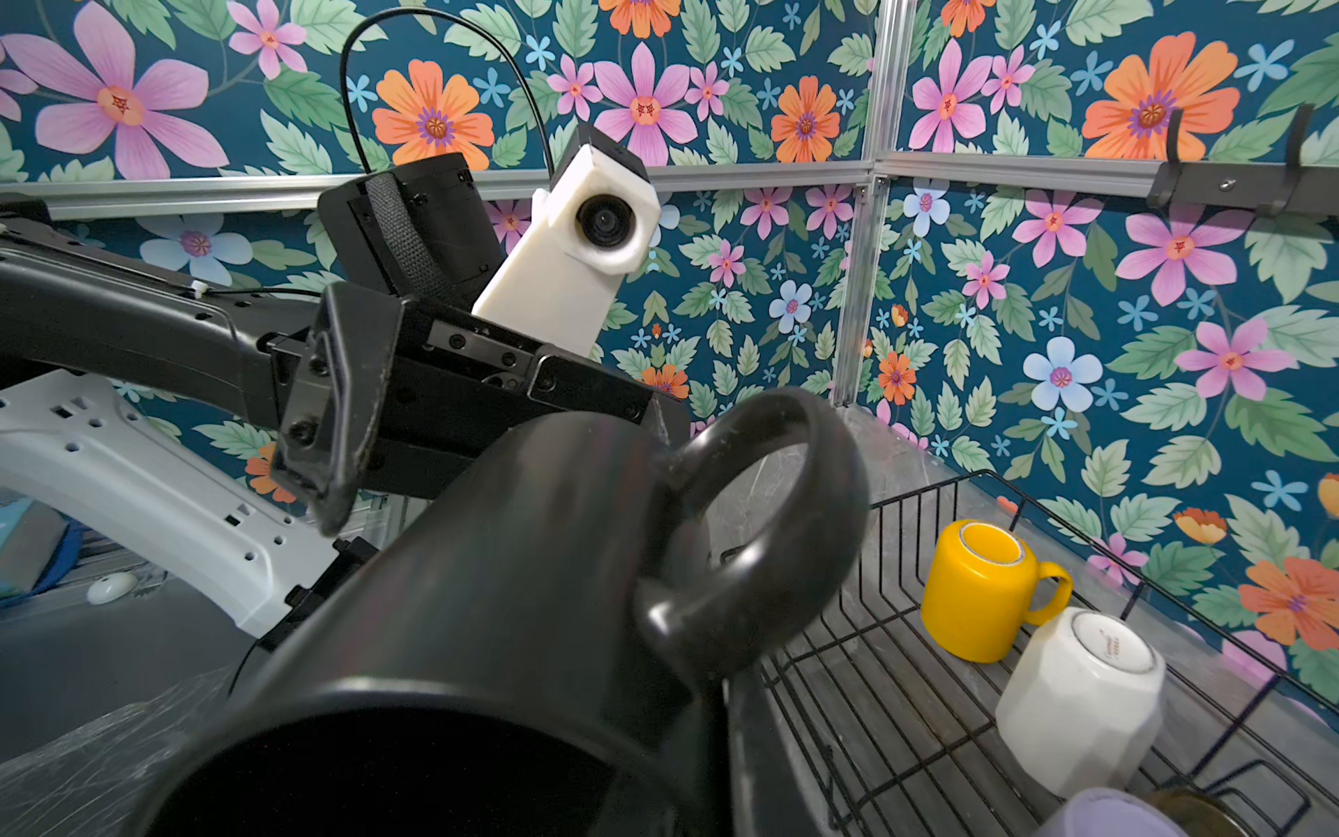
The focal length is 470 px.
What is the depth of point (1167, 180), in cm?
42.8
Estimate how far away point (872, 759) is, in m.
0.388
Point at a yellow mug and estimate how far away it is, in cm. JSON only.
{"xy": [987, 570], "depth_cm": 39.9}
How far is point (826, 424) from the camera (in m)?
0.084
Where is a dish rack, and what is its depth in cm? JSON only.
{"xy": [886, 707], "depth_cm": 41.2}
